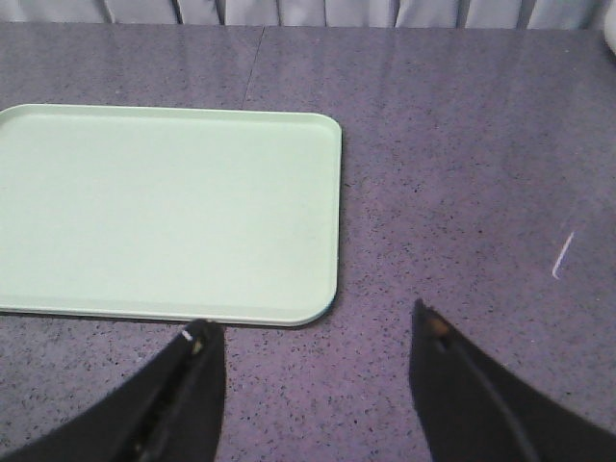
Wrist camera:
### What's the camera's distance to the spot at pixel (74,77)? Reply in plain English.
Somewhere near 58.8 cm.

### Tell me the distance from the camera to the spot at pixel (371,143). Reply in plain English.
Approximately 48.9 cm.

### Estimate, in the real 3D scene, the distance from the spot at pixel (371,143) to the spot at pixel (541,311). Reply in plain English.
About 22.8 cm apart.

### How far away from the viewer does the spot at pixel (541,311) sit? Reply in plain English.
Its depth is about 34.5 cm.

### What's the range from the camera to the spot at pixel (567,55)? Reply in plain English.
Somewhere near 61.3 cm.

